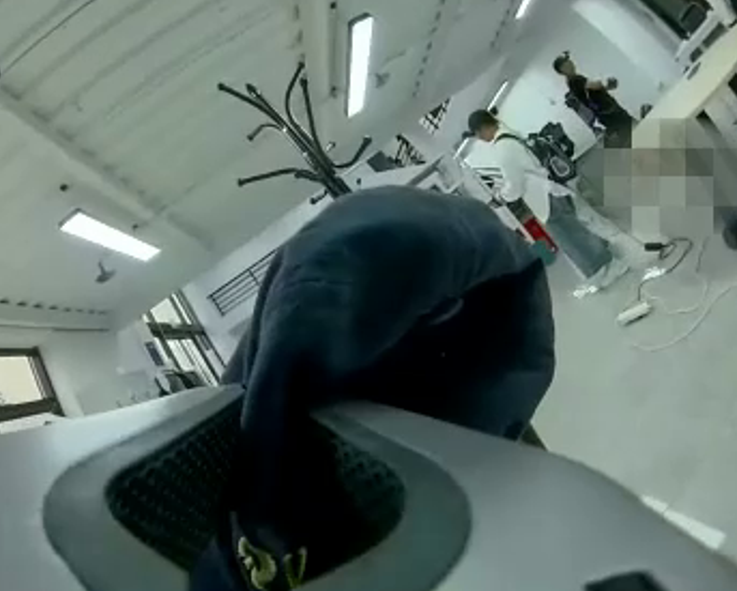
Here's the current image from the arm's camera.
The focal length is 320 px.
In this image, the depth of the cap near x=415, y=299 is roughly 11 cm.
The distance between the lens and pixel x=246, y=269 is 608 cm.
In this photo, of pixel x=374, y=336 and pixel x=329, y=59, the more distant one is pixel x=329, y=59.
The Euclidean distance from the cap near x=415, y=299 to pixel x=503, y=87 measures 674 cm.
